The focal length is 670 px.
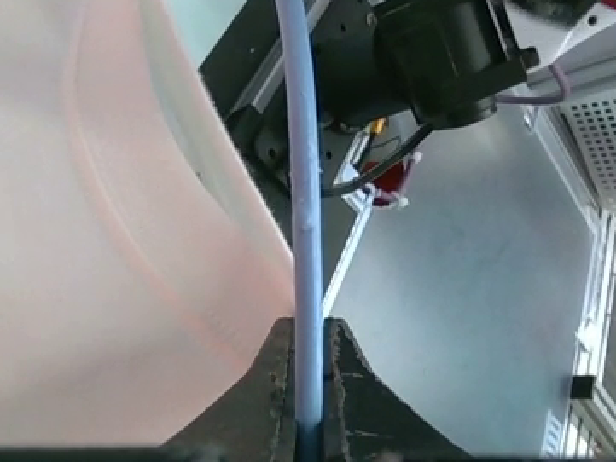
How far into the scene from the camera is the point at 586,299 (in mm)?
808

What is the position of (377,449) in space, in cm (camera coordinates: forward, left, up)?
(7.6, -0.8, -2.5)

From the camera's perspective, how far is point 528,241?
711mm

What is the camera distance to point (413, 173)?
565 mm

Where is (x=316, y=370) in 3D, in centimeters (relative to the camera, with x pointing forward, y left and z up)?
(10.4, -0.1, -2.2)

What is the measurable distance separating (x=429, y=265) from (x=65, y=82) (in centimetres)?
35.4

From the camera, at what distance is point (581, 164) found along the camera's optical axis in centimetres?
86.5

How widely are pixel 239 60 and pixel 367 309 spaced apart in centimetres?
19.6

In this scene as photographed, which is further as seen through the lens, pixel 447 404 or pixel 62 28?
pixel 447 404

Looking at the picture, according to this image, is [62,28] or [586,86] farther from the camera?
[586,86]

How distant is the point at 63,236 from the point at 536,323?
554 mm

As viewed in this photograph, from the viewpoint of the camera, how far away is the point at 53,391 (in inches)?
10.07

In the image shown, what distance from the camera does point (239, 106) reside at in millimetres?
438

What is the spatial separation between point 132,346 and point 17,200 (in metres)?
0.075

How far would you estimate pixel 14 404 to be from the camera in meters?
0.246

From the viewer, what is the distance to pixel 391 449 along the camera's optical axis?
77 mm

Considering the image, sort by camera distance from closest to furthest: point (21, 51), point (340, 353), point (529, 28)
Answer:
1. point (340, 353)
2. point (21, 51)
3. point (529, 28)
